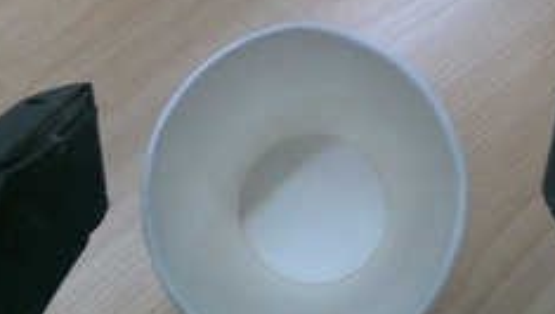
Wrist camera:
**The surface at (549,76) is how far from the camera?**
0.188 metres

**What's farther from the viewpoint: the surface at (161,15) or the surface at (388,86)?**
The surface at (161,15)

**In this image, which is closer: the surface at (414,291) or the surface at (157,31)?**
The surface at (414,291)

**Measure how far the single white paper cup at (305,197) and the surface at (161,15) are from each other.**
0.096 metres

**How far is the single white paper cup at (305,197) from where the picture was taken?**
0.191 metres

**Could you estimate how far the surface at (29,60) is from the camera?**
0.215 metres

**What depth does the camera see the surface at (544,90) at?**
0.187 metres

